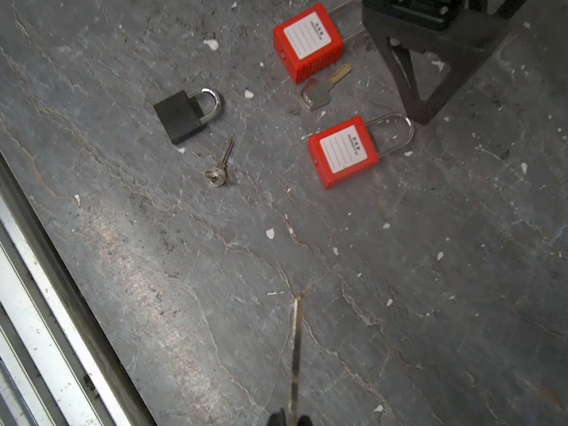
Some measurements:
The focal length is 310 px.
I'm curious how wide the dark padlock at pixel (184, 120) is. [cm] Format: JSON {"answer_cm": 3.3}
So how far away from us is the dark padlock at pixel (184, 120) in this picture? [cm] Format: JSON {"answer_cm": 24.8}
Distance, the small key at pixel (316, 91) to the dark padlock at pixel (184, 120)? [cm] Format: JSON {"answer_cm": 11.2}
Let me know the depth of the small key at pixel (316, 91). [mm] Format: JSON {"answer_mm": 265}
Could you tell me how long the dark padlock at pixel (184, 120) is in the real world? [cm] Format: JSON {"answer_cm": 5.1}
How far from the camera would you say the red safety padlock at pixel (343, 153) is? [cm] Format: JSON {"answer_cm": 24.3}
